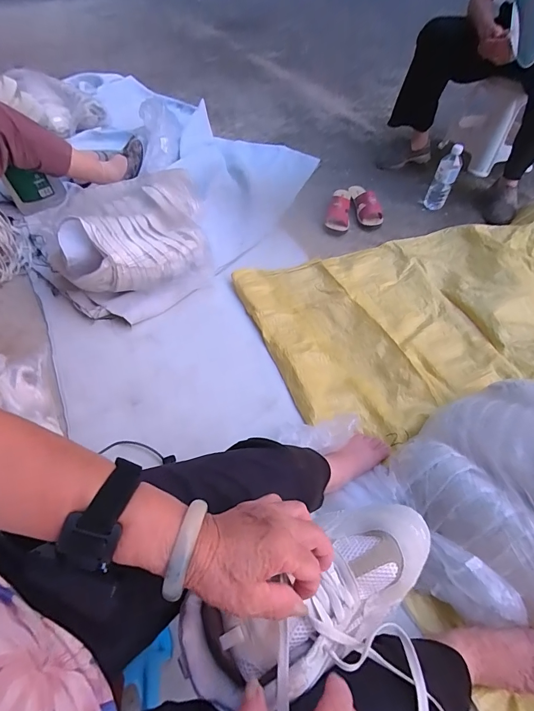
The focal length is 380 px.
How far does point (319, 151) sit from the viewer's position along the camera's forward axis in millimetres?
1681

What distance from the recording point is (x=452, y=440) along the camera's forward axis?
0.73m

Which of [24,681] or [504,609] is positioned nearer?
[24,681]

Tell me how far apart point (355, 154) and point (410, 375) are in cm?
119.6

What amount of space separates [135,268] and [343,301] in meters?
0.55

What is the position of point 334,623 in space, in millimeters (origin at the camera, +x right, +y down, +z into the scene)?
(56, 224, 315)

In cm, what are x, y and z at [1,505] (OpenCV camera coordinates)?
(-16.8, 9.5, 23.9)

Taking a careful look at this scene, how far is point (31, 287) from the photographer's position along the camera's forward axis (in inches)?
42.21

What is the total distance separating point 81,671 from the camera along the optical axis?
283mm

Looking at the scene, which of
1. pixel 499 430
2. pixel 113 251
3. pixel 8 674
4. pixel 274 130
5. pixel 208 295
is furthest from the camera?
pixel 274 130

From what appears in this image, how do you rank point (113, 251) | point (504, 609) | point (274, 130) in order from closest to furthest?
point (504, 609)
point (113, 251)
point (274, 130)

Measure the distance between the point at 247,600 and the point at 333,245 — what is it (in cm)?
115.4

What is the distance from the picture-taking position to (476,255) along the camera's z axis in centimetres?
120.8

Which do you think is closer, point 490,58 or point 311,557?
point 311,557

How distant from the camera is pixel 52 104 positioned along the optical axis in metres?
1.48

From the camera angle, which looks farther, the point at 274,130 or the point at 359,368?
the point at 274,130

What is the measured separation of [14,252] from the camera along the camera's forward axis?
1120 millimetres

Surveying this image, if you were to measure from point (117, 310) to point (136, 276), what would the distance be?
12.0 centimetres

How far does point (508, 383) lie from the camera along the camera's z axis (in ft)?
2.56

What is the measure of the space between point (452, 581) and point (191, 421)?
2.008 feet

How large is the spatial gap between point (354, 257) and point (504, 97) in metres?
0.96

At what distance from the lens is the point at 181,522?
269 mm

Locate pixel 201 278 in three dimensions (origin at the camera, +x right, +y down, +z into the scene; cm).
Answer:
(-17.7, -21.0, 102.7)
